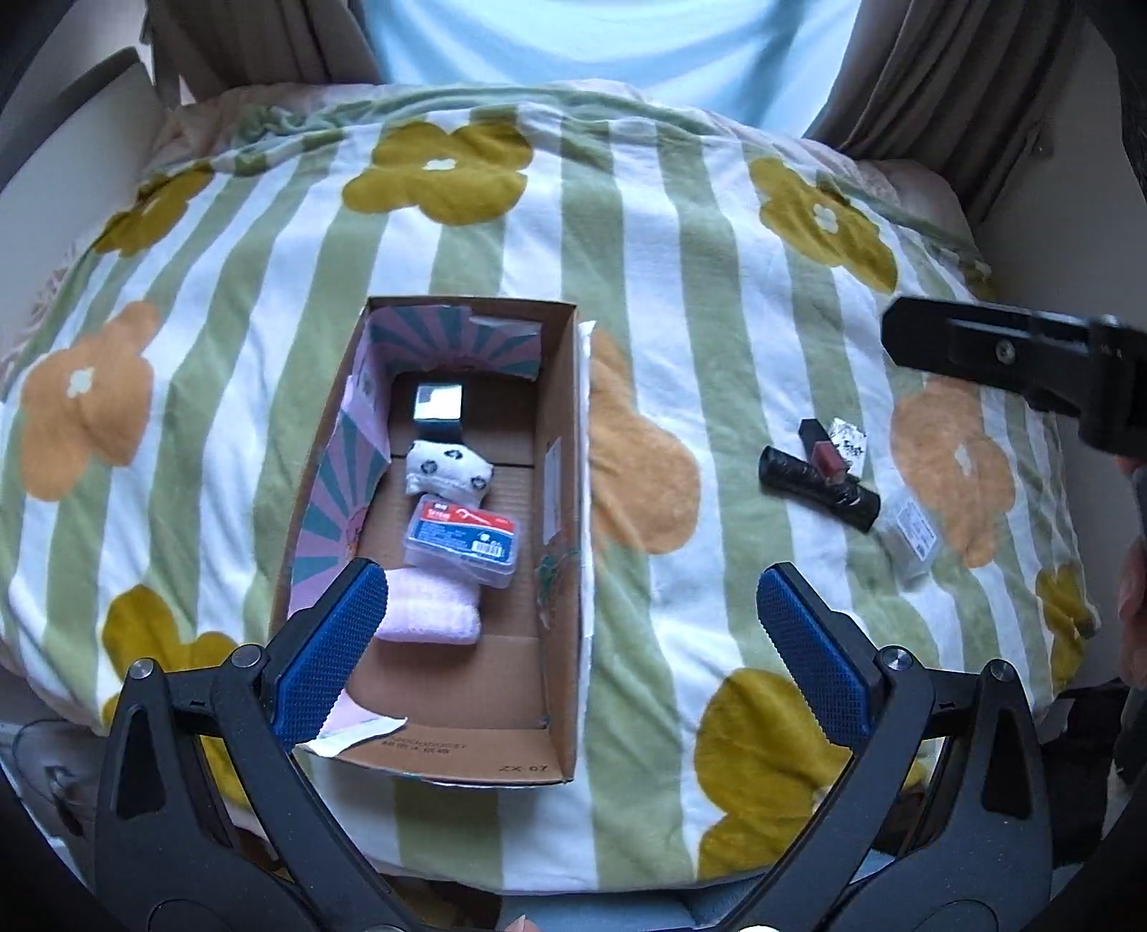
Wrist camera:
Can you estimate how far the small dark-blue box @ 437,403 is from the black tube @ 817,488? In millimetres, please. My estimate is 354 mm.
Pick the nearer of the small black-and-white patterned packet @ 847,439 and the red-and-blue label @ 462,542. The red-and-blue label sits closer.
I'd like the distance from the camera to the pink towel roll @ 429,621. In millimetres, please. 264 mm, roughly.
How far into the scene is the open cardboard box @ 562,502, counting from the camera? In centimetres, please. It's 26.9 cm away.
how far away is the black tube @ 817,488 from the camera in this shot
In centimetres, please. It's about 37.9 cm away.
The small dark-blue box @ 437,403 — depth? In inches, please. The depth is 13.3 in.
